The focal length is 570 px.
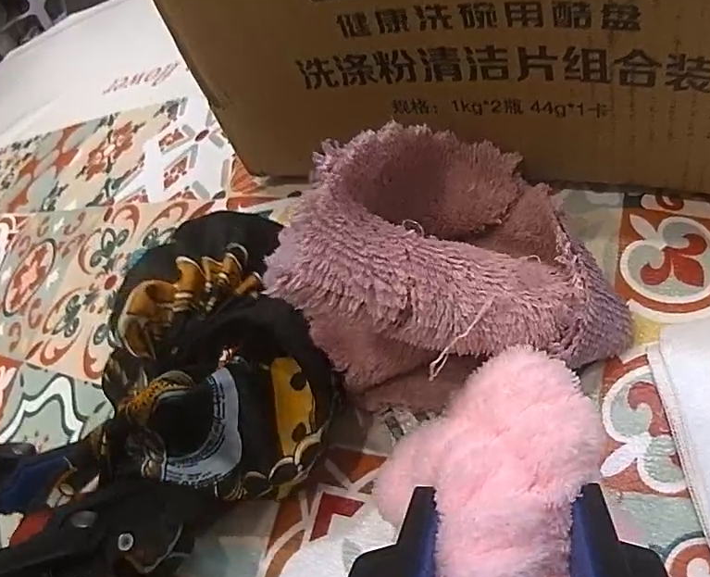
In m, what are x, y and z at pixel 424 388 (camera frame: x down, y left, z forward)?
(0.029, -0.020, 0.166)

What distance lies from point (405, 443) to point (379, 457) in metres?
0.034

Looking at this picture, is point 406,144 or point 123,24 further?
point 123,24

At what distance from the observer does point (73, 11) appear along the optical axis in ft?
2.351

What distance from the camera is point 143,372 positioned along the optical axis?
16.1 centimetres

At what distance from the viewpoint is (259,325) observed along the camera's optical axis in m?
0.154

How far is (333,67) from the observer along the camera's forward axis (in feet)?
0.597

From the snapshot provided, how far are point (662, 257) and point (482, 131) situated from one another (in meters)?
0.073

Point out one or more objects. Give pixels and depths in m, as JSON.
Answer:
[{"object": "scarf", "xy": [217, 363], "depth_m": 0.152}, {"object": "cardboard box", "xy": [523, 21], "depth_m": 0.142}, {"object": "fluffy pink cloth", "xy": [505, 531], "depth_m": 0.095}, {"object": "mauve fluffy cloth", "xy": [441, 269], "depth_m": 0.124}]

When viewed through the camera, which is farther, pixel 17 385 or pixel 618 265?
pixel 17 385

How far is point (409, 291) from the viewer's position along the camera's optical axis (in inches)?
4.68

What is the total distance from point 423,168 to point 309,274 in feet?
0.232

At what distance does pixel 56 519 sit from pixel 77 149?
0.329 metres

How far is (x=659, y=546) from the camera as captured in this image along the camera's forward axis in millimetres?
117

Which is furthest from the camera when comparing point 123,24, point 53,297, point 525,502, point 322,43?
point 123,24

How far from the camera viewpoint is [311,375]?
15.5cm

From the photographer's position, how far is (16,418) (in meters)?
0.242

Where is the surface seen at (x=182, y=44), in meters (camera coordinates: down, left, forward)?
(-0.090, 0.068, 0.193)
